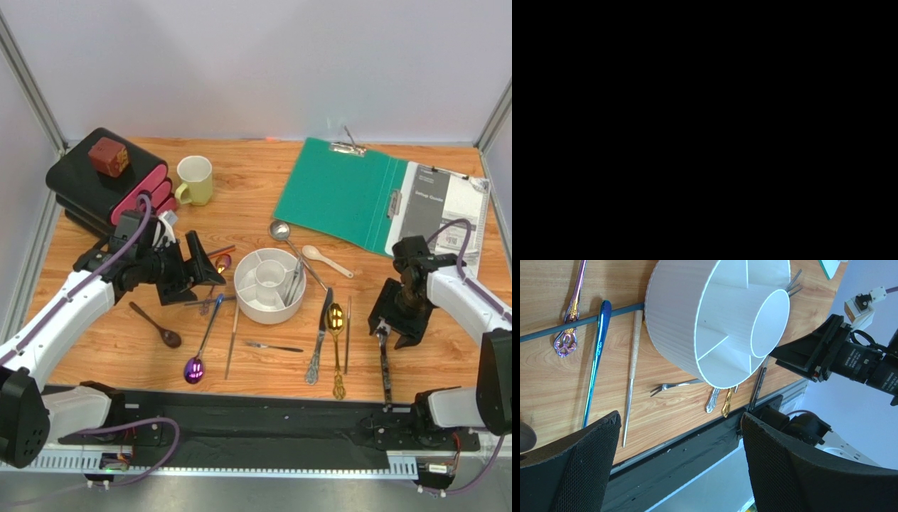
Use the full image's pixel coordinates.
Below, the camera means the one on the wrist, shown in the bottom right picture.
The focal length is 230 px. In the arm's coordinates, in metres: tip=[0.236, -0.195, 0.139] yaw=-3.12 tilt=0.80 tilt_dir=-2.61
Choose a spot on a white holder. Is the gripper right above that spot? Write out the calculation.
White holder: pixel (675, 322)
Going straight down, the gripper lands at: (600, 361)
Gap right in the image ≈ 0.049 m
Gap up in the image ≈ 0.042 m
Image right, in the arm's axes = (cos(yaw), sin(yaw)) = (cos(-3.12), sin(-3.12)) = (-1.000, -0.022)
Image up, in the arm's axes = (-sin(yaw), cos(yaw)) = (0.022, -1.000)
Move = gap right × image right + gap up × image up = 0.049 × (-1.000, -0.022) + 0.042 × (0.022, -1.000) = (-0.048, -0.043) m
Goal = tip + move = (0.236, -0.195) + (-0.048, -0.043) = (0.188, -0.238) m
Length of the move = √((-0.048)² + (-0.043)²) = 0.064 m
Lined up (within 0.02 m)? 0.064 ≥ 0.02, so no
